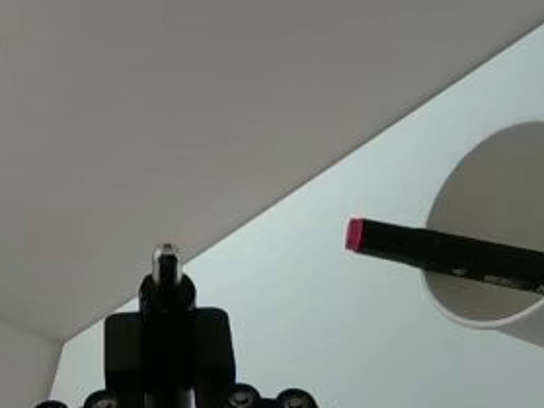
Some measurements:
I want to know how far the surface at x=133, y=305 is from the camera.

Approx. 92.1cm.

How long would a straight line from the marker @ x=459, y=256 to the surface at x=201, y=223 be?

Approx. 44.5cm.

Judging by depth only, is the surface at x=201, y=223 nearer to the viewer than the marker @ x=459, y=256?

No.

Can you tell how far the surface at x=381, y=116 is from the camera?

Approx. 60.7cm.

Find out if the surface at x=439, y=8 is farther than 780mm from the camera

No.

